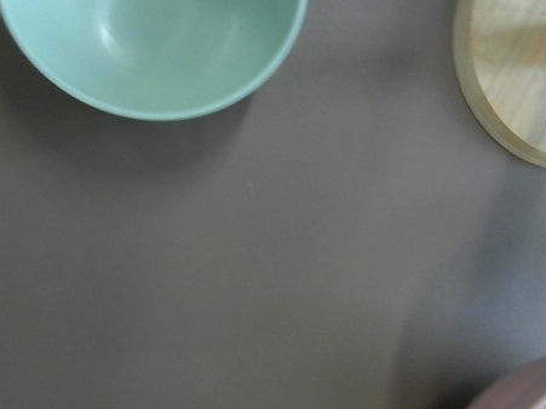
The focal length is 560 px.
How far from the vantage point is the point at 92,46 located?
291 mm

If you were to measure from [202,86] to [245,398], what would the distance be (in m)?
0.169

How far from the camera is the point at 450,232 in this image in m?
0.330

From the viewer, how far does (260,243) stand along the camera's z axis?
1.018 feet

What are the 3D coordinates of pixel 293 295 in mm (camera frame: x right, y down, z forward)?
(12, 51, 312)

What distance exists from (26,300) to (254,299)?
4.69 inches

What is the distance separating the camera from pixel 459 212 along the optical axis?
1.088 ft

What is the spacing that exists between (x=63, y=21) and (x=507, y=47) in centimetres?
24.5

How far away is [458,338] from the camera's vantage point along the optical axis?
12.87 inches

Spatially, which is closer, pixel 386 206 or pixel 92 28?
pixel 92 28

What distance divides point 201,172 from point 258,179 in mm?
32

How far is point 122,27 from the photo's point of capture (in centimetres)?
29.9

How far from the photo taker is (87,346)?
0.957ft

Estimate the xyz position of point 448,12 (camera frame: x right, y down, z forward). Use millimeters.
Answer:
(105, -114, 337)

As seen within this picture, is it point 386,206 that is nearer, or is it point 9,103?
point 9,103

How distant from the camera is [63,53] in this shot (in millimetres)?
269

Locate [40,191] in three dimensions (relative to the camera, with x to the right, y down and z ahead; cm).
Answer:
(-12.1, -0.7, 29.1)

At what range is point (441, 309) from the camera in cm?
32.6

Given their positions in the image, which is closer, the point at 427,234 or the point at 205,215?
the point at 205,215

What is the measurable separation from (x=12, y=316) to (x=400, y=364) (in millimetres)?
212

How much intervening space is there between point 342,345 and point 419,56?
175 mm
